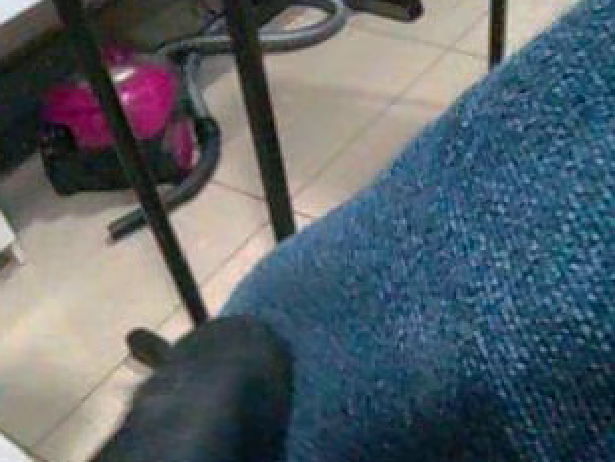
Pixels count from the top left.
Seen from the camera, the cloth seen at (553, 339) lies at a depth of 2.9 in.
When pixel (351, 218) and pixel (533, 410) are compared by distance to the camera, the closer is pixel (533, 410).
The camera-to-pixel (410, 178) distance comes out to 3.8 in.
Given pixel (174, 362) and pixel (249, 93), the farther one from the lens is pixel (249, 93).
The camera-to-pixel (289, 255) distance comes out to 4.5 in.
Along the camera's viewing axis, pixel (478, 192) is 3.4 in out.
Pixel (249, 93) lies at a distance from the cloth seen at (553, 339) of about 32.6 in.
